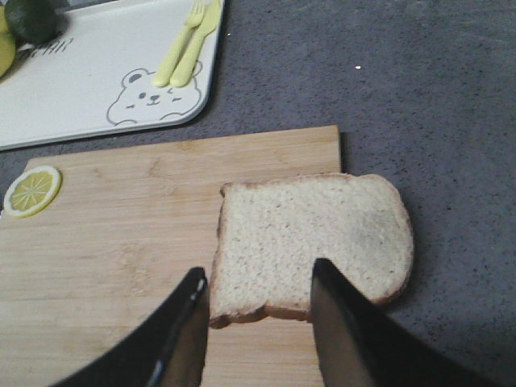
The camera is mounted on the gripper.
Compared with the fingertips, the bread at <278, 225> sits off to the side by 1.3 centimeters right.
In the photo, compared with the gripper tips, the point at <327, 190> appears higher.
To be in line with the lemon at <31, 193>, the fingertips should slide 22.3 centimeters left.
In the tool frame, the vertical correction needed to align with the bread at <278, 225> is 5.9 centimeters down.
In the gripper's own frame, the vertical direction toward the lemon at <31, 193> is down.
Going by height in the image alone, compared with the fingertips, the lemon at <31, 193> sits higher.
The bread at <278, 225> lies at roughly 29.0 centimeters from the camera.
